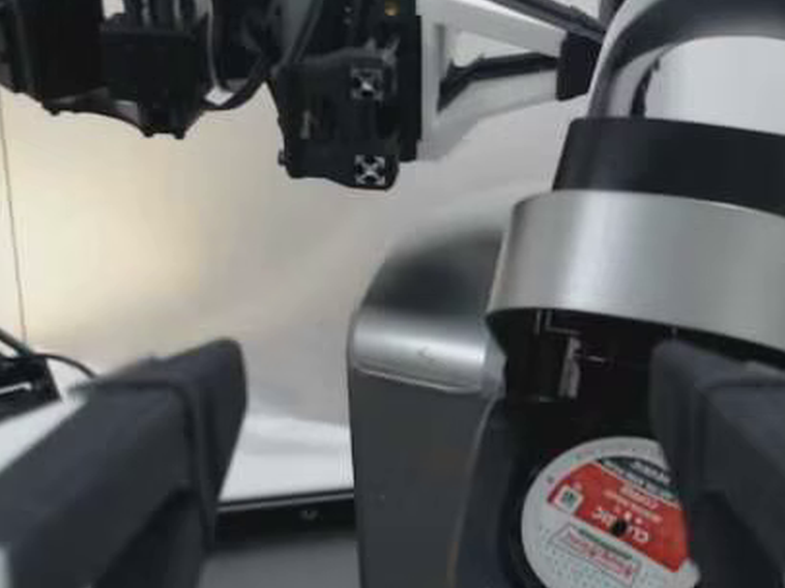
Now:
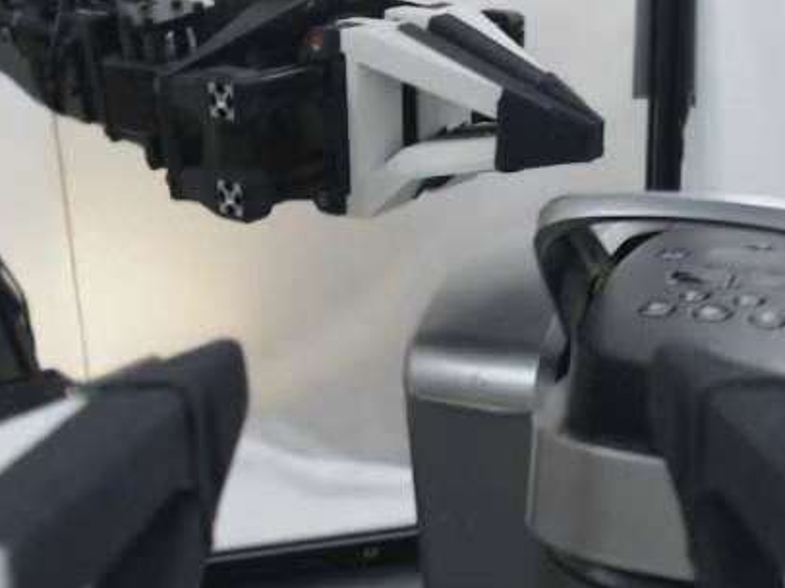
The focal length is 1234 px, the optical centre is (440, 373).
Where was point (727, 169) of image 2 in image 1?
hidden
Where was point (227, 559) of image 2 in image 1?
hidden
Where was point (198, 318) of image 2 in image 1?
[138, 266]
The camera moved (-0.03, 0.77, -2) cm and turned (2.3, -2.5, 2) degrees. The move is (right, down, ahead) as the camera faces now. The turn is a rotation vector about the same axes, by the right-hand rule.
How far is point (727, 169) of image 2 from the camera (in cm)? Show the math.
Match in image 1: hidden, so can't triangulate
Estimated depth: about 92.0 cm
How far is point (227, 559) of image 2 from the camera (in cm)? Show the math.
Match in image 1: hidden, so can't triangulate
Estimated depth: about 85.3 cm
